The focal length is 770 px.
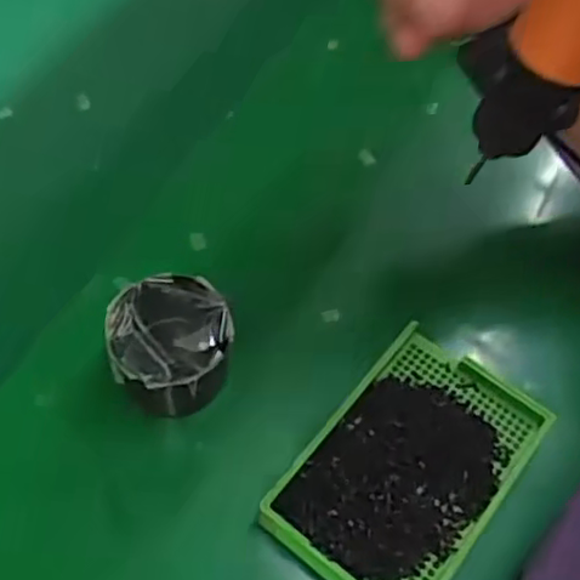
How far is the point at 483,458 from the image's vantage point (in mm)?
406

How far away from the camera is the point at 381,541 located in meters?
0.373

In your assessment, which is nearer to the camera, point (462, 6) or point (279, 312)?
point (462, 6)

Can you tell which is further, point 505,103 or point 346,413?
point 346,413

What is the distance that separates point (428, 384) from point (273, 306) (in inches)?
5.81

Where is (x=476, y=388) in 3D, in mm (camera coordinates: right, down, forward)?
(101, 54, 425)

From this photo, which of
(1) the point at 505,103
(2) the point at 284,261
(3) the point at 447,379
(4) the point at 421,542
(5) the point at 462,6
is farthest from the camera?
(2) the point at 284,261

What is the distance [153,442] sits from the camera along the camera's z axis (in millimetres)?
455

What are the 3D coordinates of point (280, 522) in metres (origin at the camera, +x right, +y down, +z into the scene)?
(-0.005, 0.113, 0.376)

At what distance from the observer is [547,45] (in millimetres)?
246

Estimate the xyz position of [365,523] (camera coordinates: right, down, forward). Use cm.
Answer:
(3.7, 11.3, 37.8)

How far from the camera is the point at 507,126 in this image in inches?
11.60

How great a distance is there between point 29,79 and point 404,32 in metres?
0.680

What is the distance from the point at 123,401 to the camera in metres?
0.437

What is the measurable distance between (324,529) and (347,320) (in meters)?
0.198

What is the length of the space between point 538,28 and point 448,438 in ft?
0.751

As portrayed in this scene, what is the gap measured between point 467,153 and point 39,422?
34.8cm

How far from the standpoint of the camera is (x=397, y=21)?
262 millimetres

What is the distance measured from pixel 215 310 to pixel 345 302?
158 mm

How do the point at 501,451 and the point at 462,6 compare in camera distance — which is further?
the point at 501,451

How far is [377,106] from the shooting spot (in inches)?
23.83

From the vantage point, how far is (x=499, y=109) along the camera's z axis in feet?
0.958

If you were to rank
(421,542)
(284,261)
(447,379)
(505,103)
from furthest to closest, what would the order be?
1. (284,261)
2. (447,379)
3. (421,542)
4. (505,103)
